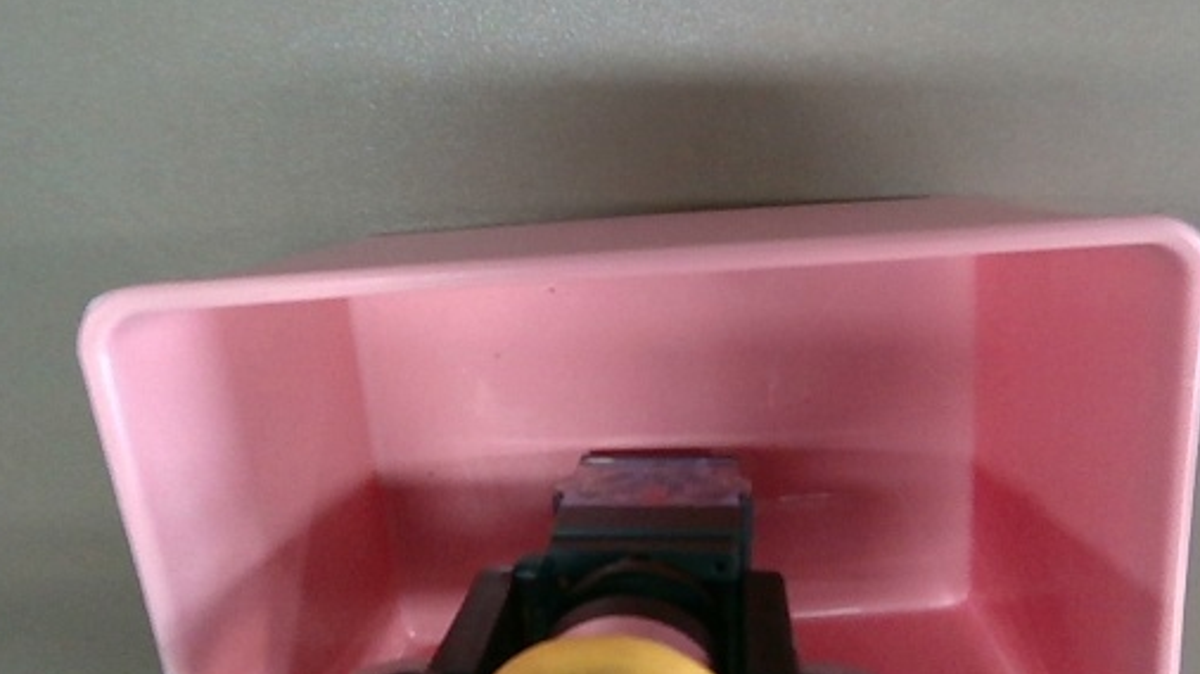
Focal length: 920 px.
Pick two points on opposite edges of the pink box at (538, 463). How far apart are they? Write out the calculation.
Physical span ≈ 14.6 cm
Edge pixels: (97, 423), (1188, 522)
Span in pixels = √((1188 - 97)² + (522 - 423)²) = 1095 px
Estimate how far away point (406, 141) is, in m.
0.181
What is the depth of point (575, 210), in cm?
18.5
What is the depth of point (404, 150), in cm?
18.1
